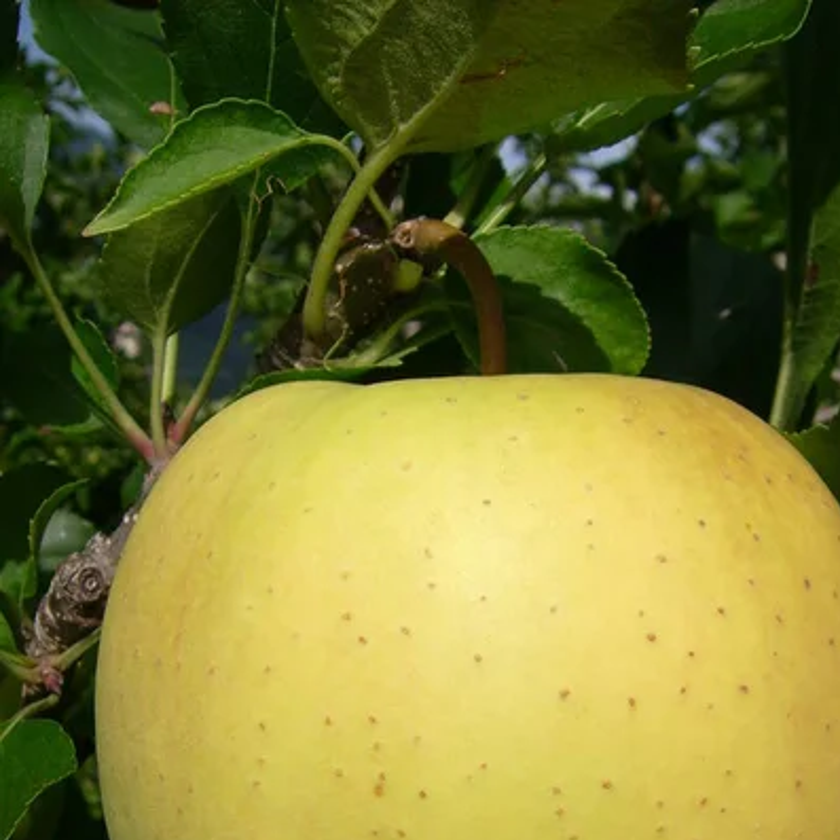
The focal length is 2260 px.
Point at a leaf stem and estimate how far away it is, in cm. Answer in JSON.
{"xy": [227, 324], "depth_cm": 24.3}
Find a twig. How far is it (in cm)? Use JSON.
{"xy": [79, 595], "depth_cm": 24.9}
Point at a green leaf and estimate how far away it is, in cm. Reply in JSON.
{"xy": [202, 159], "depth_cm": 21.3}
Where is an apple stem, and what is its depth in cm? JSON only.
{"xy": [472, 276], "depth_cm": 23.1}
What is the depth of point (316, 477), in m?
0.21
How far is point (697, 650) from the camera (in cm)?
20.6
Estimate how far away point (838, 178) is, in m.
0.27
